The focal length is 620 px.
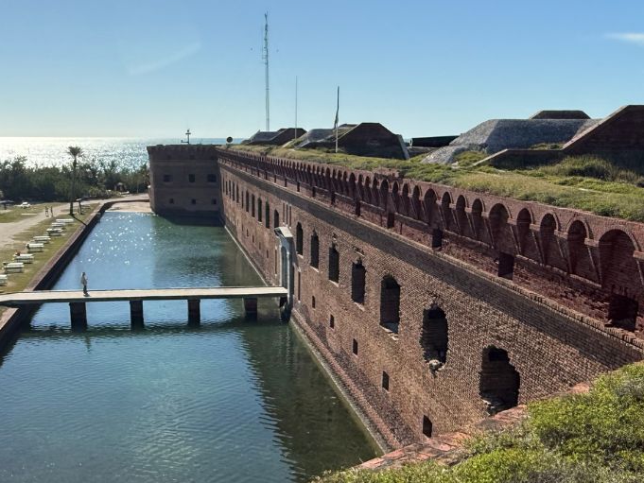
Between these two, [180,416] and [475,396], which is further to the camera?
[180,416]

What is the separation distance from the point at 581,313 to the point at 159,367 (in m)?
17.2

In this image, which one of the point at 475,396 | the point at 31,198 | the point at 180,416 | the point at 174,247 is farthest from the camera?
the point at 31,198

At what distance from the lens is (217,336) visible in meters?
27.5

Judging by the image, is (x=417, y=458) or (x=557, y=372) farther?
(x=557, y=372)

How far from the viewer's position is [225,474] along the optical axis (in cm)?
1581

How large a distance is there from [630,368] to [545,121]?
1945cm

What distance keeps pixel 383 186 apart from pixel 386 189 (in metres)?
0.21

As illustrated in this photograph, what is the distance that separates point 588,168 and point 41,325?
24134 mm

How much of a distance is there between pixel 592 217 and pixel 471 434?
4.98 meters

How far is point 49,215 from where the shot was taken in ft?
206

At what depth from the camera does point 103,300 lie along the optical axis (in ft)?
94.9

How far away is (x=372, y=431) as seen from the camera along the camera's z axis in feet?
60.4

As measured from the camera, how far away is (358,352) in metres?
20.2

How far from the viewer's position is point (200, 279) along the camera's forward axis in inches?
1518

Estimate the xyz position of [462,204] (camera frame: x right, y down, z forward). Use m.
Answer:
(2.98, -0.78, 13.52)

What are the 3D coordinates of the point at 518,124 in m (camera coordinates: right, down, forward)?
(7.54, -4.50, 24.69)

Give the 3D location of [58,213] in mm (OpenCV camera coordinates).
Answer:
(-28677, -3079, 65761)

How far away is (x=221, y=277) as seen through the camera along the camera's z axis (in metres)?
39.3

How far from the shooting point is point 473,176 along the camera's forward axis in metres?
15.7

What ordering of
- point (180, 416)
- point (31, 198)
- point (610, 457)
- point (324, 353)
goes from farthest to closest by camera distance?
point (31, 198) > point (324, 353) > point (180, 416) > point (610, 457)

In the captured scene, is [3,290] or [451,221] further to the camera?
[3,290]

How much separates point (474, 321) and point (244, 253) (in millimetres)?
34144
